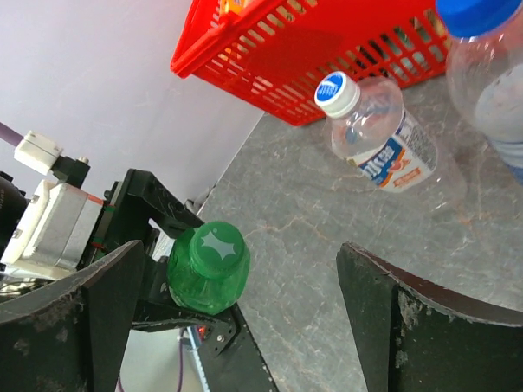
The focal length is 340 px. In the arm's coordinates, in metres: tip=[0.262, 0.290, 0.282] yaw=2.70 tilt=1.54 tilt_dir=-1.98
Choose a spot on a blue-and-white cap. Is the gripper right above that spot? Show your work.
Blue-and-white cap: at (337, 93)
Where the gripper would land: (468, 349)
Gap right in the image ~ 0.034 m, ignoring height (the point only appears left of the landing spot because of the viewpoint)
Gap up in the image ~ 0.143 m
Image right, in the arm's axes = (cos(yaw), sin(yaw)) = (cos(2.70), sin(2.70)) = (-0.904, 0.427)
Image up, in the arm's axes = (-sin(yaw), cos(yaw)) = (-0.427, -0.904)
Move = gap right * image right + gap up * image up = 0.034 * (-0.904, 0.427) + 0.143 * (-0.427, -0.904) = (-0.092, -0.115) m
Target = tip + move = (0.262, 0.290) + (-0.092, -0.115) = (0.170, 0.175) m
Distance to move = sqrt((-0.092)**2 + (-0.115)**2) = 0.147 m
Lined up (within 0.02 m)? 0.147 >= 0.02, so no
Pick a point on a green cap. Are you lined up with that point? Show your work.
Green cap: at (217, 246)
Where the gripper would land: (468, 349)
Gap right in the image ~ -0.030 m
Gap up in the image ~ 0.019 m
Image right, in the arm's axes = (cos(yaw), sin(yaw)) = (cos(2.70), sin(2.70)) = (-0.904, 0.427)
Image up, in the arm's axes = (-sin(yaw), cos(yaw)) = (-0.427, -0.904)
Move = gap right * image right + gap up * image up = -0.030 * (-0.904, 0.427) + 0.019 * (-0.427, -0.904) = (0.019, -0.030) m
Target = tip + move = (0.262, 0.290) + (0.019, -0.030) = (0.281, 0.260) m
Distance to move = sqrt(0.019**2 + (-0.030)**2) = 0.036 m
Lined up (within 0.02 m)? 0.036 >= 0.02, so no
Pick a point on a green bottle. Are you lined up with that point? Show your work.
Green bottle: at (208, 270)
Where the gripper would land: (468, 349)
Gap right in the image ~ -0.041 m
Gap up in the image ~ 0.008 m
Image right, in the arm's axes = (cos(yaw), sin(yaw)) = (cos(2.70), sin(2.70)) = (-0.904, 0.427)
Image up, in the arm's axes = (-sin(yaw), cos(yaw)) = (-0.427, -0.904)
Move = gap right * image right + gap up * image up = -0.041 * (-0.904, 0.427) + 0.008 * (-0.427, -0.904) = (0.034, -0.025) m
Target = tip + move = (0.262, 0.290) + (0.034, -0.025) = (0.296, 0.265) m
Distance to move = sqrt(0.034**2 + (-0.025)**2) = 0.042 m
Lined up (within 0.02 m)? 0.042 >= 0.02, so no
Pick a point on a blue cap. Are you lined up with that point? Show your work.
Blue cap: at (468, 17)
Where the gripper would land: (468, 349)
Gap right in the image ~ 0.115 m
Gap up in the image ~ 0.081 m
Image right, in the arm's axes = (cos(yaw), sin(yaw)) = (cos(2.70), sin(2.70)) = (-0.904, 0.427)
Image up, in the arm's axes = (-sin(yaw), cos(yaw)) = (-0.427, -0.904)
Move = gap right * image right + gap up * image up = 0.115 * (-0.904, 0.427) + 0.081 * (-0.427, -0.904) = (-0.139, -0.024) m
Target = tip + move = (0.262, 0.290) + (-0.139, -0.024) = (0.123, 0.266) m
Distance to move = sqrt((-0.139)**2 + (-0.024)**2) = 0.141 m
Lined up (within 0.02 m)? 0.141 >= 0.02, so no
